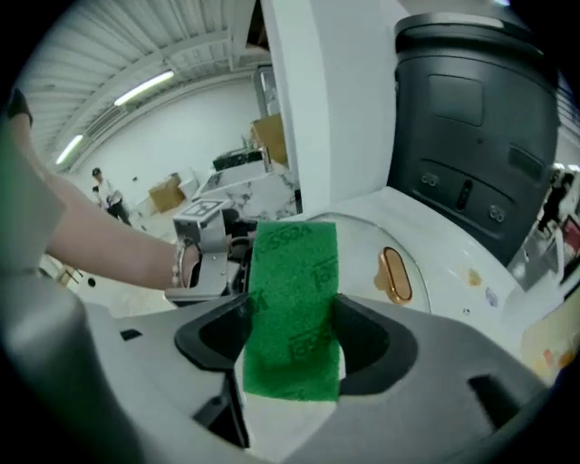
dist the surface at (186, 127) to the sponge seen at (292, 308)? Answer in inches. approximately 158.2in
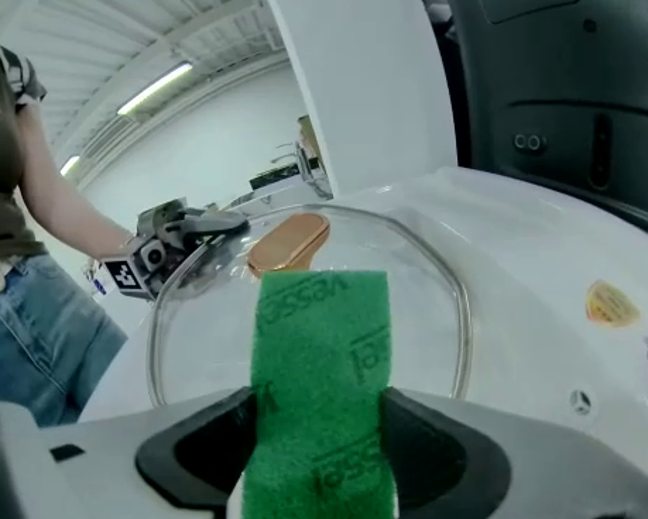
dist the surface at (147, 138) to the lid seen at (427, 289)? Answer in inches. approximately 179.0in
